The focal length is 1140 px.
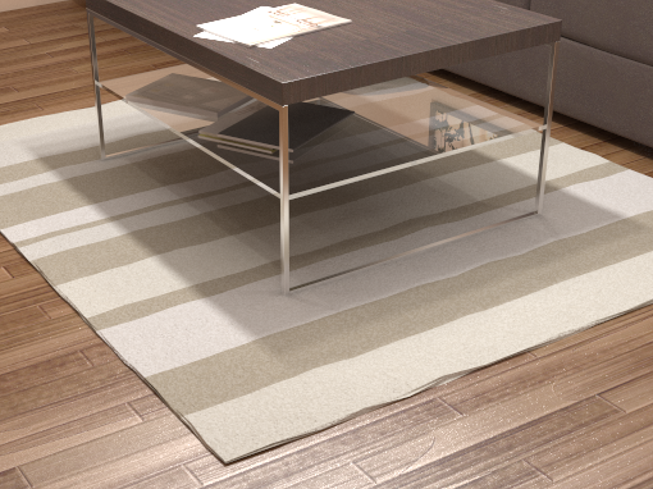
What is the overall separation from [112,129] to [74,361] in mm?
1496

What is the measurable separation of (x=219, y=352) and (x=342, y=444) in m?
0.43

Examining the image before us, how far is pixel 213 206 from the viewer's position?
3.32 metres

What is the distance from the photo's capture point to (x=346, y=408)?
240cm

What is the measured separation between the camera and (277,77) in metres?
2.63

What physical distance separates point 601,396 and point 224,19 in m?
1.38

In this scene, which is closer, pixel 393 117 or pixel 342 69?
pixel 342 69

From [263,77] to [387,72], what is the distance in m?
0.31

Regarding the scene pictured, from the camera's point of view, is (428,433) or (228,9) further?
(228,9)

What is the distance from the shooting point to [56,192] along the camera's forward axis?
11.2 feet

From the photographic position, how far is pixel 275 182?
2.82 m

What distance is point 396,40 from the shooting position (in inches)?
114

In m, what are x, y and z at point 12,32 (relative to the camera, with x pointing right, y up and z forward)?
(-1.42, 0.96, 5.04)

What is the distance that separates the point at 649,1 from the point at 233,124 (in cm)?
129

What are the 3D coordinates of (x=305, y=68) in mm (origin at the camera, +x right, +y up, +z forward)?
(-51, 413, 2689)

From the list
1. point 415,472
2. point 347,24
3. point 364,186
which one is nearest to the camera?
point 415,472

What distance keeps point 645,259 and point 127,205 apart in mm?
1443

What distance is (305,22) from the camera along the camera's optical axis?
3.02 meters

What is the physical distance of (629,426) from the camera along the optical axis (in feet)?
7.80

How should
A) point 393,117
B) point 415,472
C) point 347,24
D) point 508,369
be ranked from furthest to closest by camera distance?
point 393,117 > point 347,24 > point 508,369 > point 415,472

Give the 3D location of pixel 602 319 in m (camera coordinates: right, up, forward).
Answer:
(0.64, -0.18, 2.76)

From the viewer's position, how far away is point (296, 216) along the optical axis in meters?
3.26

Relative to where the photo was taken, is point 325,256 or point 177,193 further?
point 177,193
